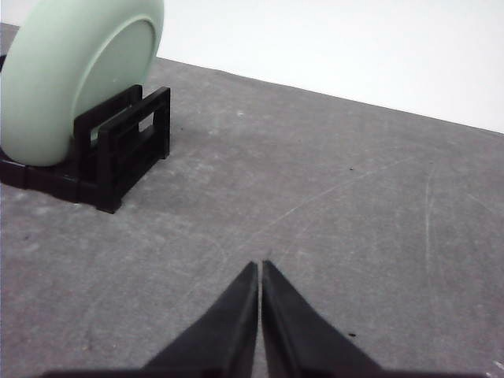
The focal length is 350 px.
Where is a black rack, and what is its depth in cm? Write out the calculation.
Location: (102, 167)
Edges: (77, 118), (119, 206)
Apparent size = √((119 - 77)² + (206 - 118)²) = 98 px
Physical size ≈ 8.2 cm
Depth = focal length × physical size / apparent size = 350 × 8.2 / 98 = 29.3 cm
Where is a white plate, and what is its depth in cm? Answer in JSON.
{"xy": [79, 51], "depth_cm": 24.2}
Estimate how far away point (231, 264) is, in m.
0.286
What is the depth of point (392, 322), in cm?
26.4
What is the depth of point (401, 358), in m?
0.240
